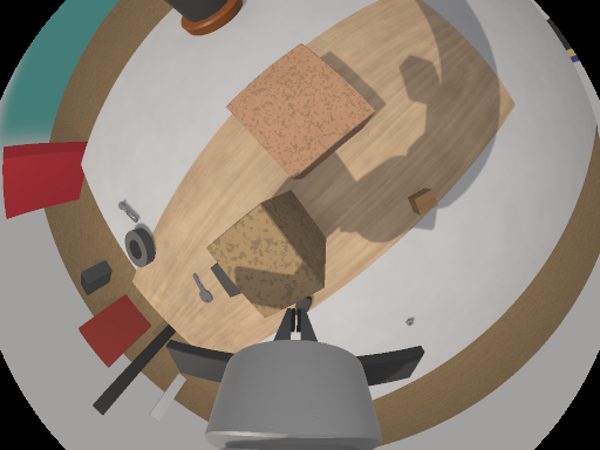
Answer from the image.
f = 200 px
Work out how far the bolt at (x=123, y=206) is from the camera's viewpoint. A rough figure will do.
Looks like 9in.
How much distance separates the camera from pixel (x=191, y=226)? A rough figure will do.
That's 9in.
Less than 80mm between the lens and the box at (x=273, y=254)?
No
